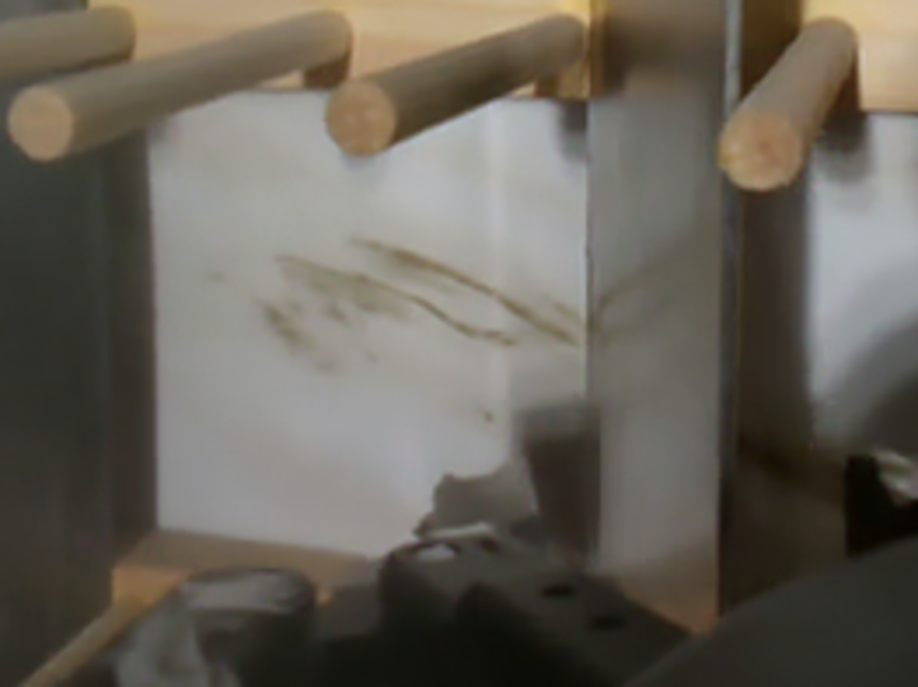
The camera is 10.8 inches above the table.
